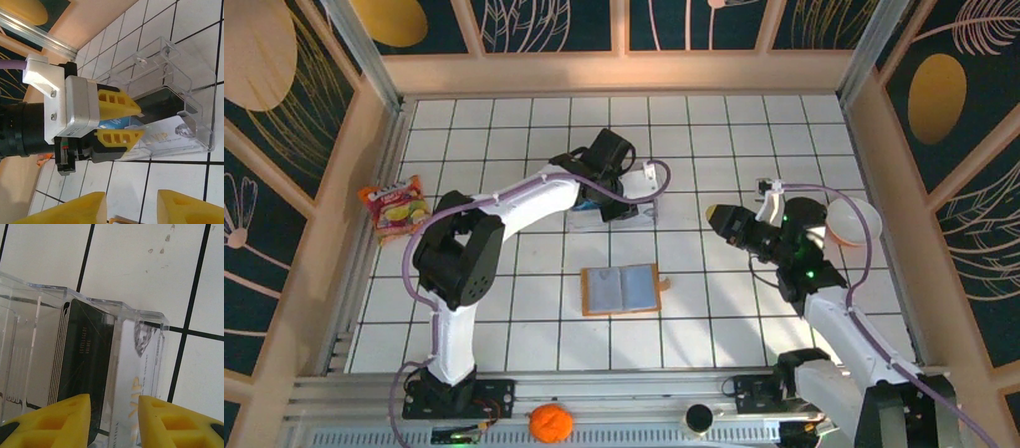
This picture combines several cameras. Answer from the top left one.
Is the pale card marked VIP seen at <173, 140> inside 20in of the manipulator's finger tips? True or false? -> True
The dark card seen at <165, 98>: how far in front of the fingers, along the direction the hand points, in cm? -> 18.0
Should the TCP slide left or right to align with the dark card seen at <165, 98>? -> right
